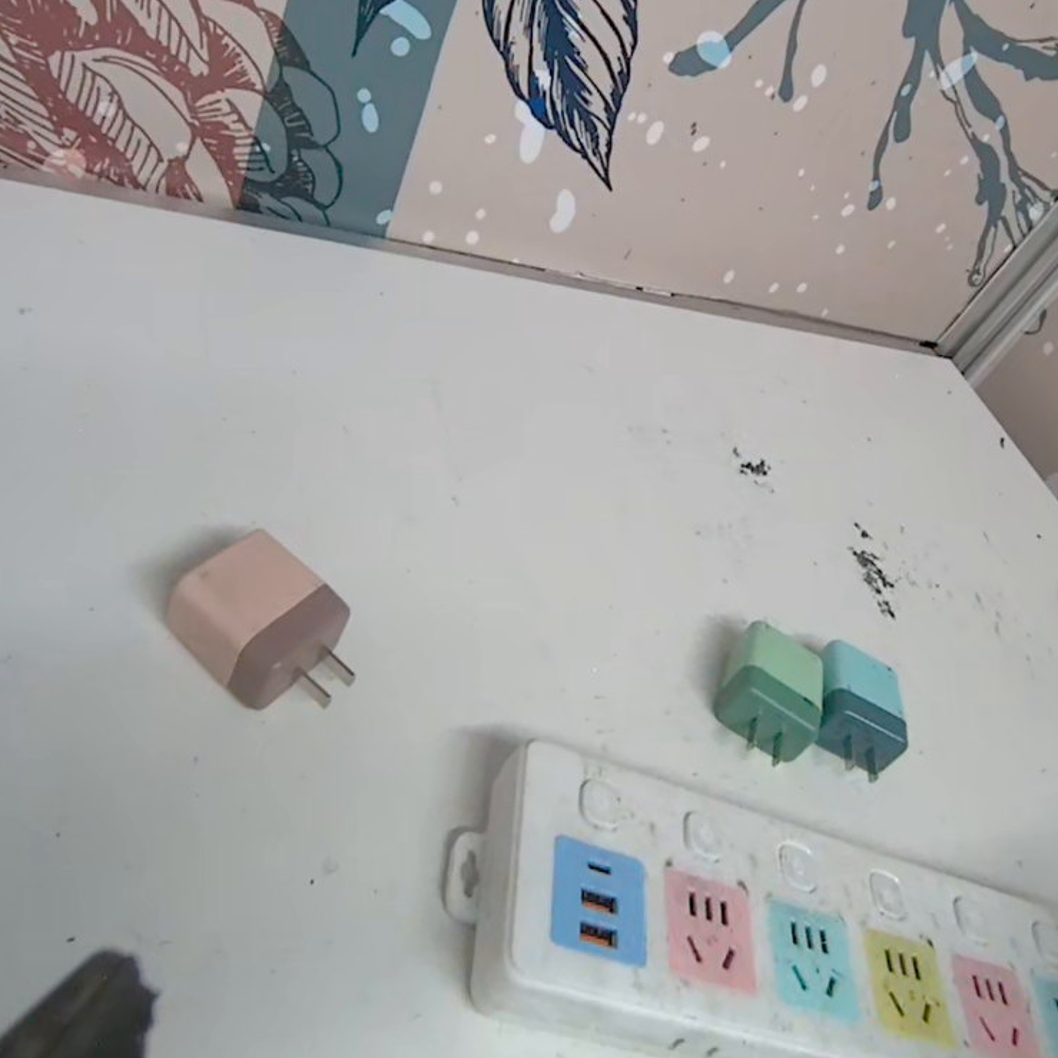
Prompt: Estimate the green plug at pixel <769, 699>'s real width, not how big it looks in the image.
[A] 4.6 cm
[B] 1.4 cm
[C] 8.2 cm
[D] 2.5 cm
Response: [A]

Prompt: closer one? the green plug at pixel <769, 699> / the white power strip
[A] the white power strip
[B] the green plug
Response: [A]

